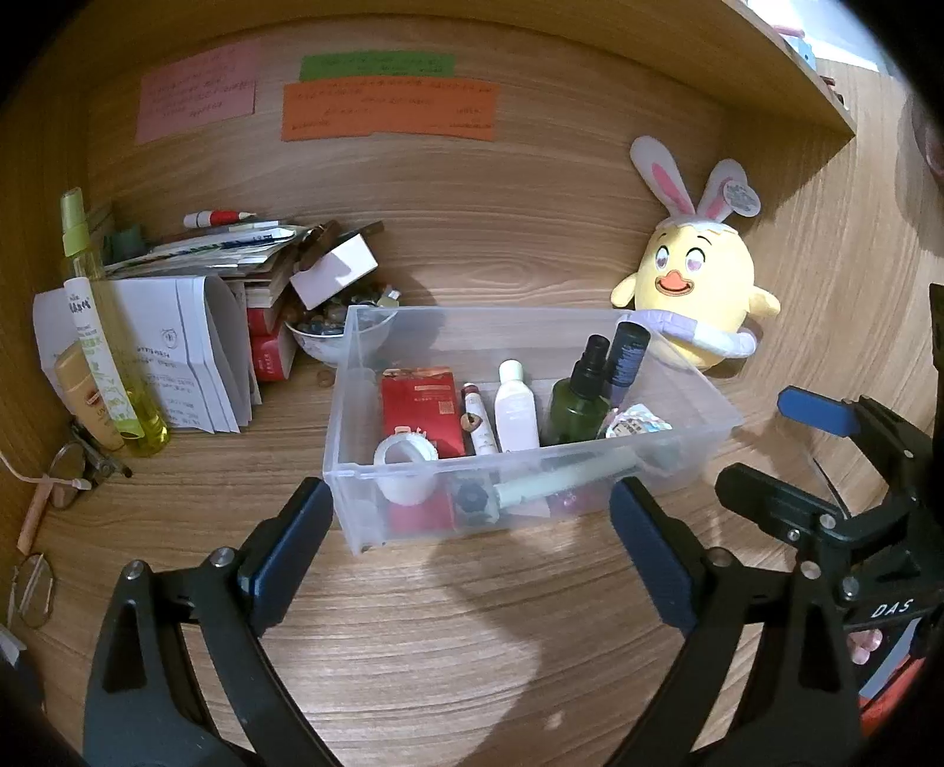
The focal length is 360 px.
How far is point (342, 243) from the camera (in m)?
0.274
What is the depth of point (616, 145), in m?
0.330
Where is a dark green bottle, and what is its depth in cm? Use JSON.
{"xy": [578, 408], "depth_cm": 22.6}
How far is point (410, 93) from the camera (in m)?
0.261
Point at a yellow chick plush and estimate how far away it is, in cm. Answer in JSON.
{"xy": [693, 288], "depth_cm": 31.7}
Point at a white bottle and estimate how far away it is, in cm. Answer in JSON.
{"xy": [516, 416], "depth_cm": 27.4}
